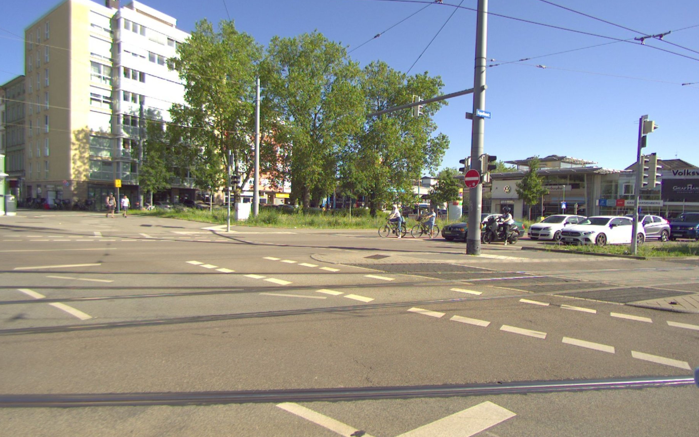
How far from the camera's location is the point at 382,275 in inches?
365

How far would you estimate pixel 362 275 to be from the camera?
865 centimetres

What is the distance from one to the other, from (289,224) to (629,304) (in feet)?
74.4

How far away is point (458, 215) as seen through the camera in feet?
130

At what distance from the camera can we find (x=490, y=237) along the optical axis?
17335 millimetres

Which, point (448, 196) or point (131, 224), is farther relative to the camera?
point (448, 196)

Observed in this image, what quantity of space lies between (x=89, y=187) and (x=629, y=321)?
169 ft

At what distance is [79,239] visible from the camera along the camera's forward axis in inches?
567

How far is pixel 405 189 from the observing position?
1860 inches

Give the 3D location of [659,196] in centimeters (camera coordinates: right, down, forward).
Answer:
(3901, -261, 4812)

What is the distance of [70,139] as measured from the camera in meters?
41.8

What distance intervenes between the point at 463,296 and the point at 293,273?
3.82 metres

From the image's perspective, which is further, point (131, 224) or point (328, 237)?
point (131, 224)

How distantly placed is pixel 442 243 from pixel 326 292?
11418mm

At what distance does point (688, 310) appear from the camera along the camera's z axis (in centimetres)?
612

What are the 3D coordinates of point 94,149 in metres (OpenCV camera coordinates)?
(-29.88, -7.70, 43.94)

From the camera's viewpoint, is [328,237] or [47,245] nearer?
[47,245]

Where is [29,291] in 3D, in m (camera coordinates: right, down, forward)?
(-5.44, 1.19, 6.36)

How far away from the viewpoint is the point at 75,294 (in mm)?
6137

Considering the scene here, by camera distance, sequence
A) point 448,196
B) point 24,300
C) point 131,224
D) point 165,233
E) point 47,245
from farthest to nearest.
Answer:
point 448,196 > point 131,224 > point 165,233 > point 47,245 > point 24,300

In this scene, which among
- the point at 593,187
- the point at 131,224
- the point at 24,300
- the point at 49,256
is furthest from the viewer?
the point at 593,187

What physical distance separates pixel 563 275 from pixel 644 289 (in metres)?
1.73

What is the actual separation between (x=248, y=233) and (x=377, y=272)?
551 inches
